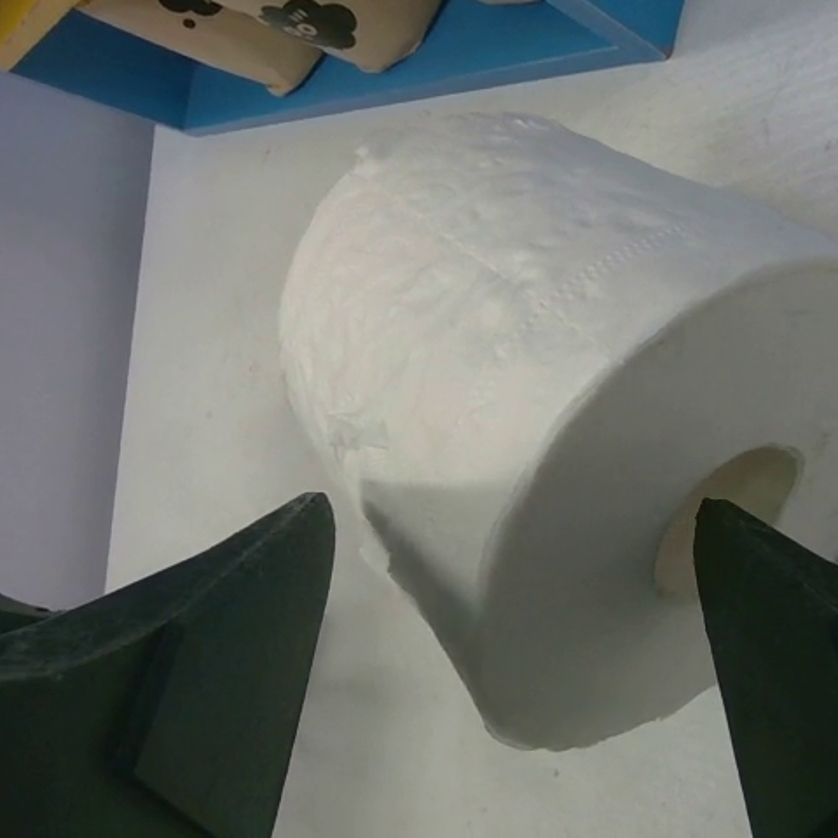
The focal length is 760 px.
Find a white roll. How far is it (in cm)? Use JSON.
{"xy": [580, 351], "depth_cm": 10.4}
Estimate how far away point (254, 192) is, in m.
0.50
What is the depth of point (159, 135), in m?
0.71
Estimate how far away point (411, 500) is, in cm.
12.2
